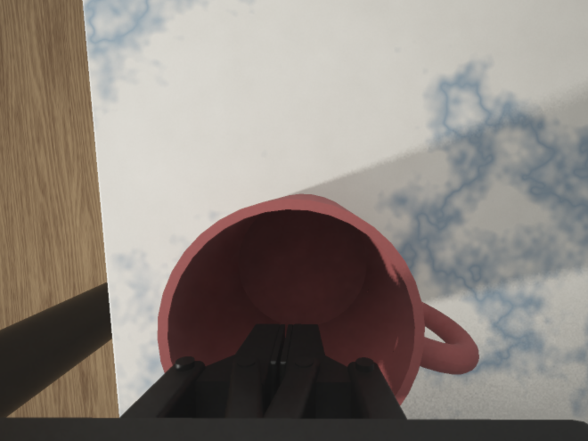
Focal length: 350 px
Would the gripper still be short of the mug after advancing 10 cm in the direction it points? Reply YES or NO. NO.
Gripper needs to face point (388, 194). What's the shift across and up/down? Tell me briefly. Move 5.2 cm right and 5.4 cm up.
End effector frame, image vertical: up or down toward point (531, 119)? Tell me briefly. The gripper should go up.
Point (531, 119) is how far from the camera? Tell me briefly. Depth: 20.2 cm.
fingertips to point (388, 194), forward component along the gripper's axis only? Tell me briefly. Estimated 8.4 cm.
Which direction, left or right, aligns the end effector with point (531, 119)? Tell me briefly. Right.
